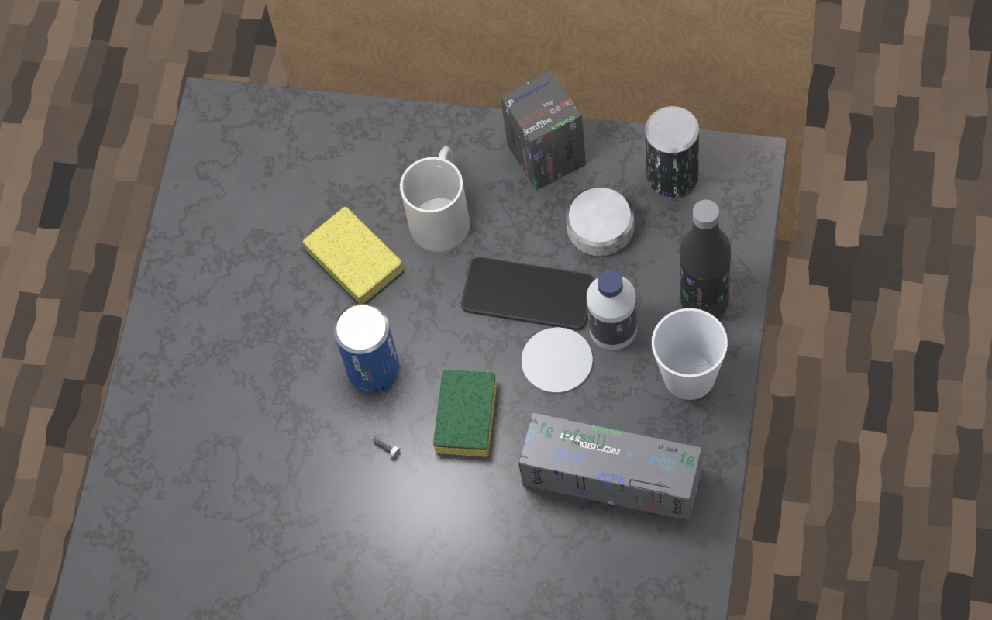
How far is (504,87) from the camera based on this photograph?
11.812ft

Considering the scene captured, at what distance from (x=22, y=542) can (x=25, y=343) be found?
14.05 inches

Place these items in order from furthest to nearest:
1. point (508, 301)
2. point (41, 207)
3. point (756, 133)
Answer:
point (41, 207)
point (756, 133)
point (508, 301)

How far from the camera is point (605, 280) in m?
2.76

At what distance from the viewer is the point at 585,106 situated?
361.3 cm

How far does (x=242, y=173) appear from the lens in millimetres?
3010

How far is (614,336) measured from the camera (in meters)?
2.83

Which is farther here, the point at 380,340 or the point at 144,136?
the point at 144,136

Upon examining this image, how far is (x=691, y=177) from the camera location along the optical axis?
291.7 centimetres

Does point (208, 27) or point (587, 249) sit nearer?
point (587, 249)

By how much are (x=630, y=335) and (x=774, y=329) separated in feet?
3.40

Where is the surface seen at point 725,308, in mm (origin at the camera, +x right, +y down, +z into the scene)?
(282, -2, 2864)

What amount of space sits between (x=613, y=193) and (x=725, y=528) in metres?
0.45

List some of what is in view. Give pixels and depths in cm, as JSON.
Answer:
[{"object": "bottle", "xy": [611, 311], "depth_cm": 277.5}]

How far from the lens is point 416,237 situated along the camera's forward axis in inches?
115.27

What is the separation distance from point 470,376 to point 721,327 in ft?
1.03

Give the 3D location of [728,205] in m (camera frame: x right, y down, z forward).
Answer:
(0.293, -0.132, 2.936)

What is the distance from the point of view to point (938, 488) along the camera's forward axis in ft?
12.12
